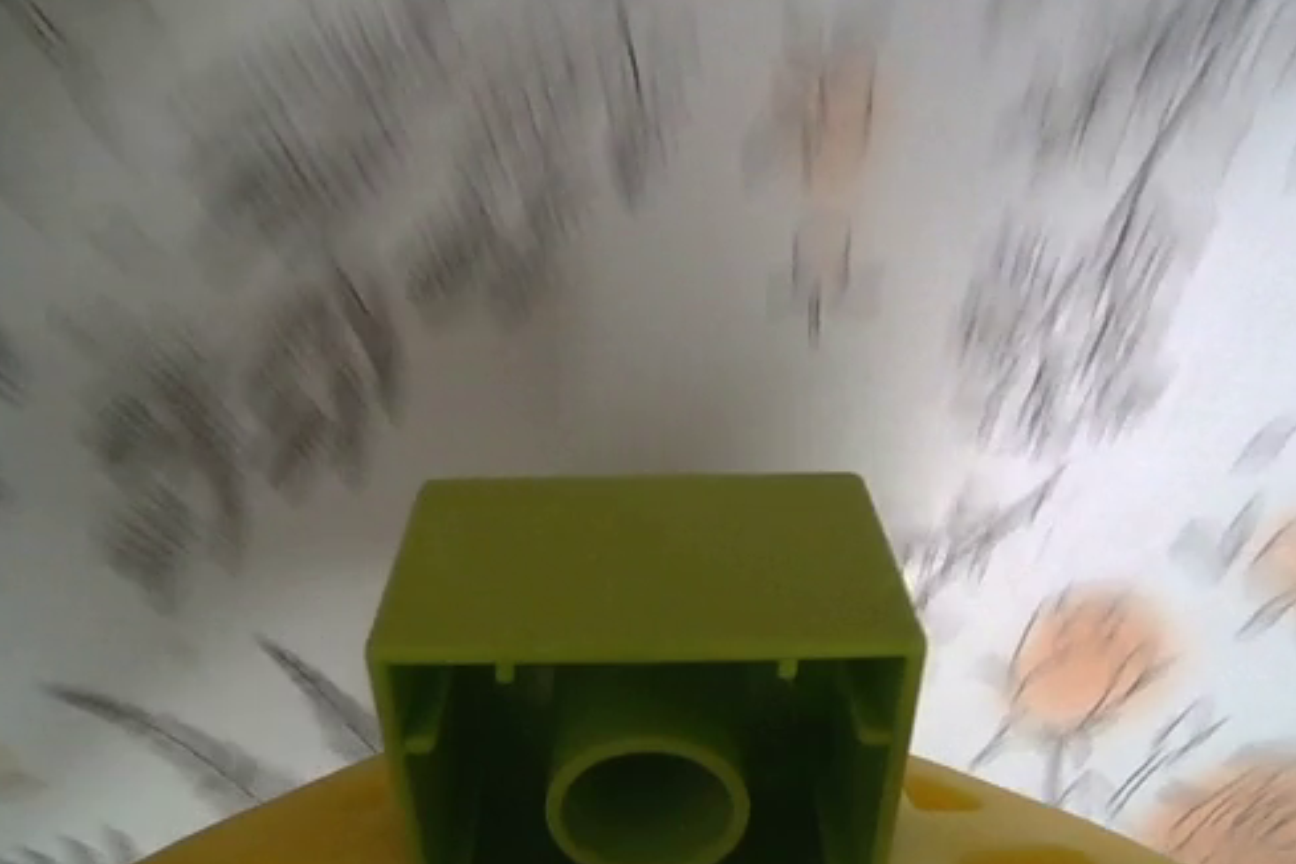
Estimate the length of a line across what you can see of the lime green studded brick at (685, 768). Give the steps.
Actual size ≈ 3.1 cm
Endpoints: (393, 768), (902, 768)
Size in pixels = 902 - 393 = 509 px
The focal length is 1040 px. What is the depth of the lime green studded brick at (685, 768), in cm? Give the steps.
Depth = focal length · actual size / size in pixels = 1040 · 3.1 / 509 = 6.3 cm
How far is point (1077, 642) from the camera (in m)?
0.12
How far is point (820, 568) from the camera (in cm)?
6.4
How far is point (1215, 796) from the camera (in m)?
0.13
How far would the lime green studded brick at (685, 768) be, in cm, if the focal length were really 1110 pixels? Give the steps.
Depth = focal length · actual size / size in pixels = 1110 · 3.1 / 509 = 6.8 cm
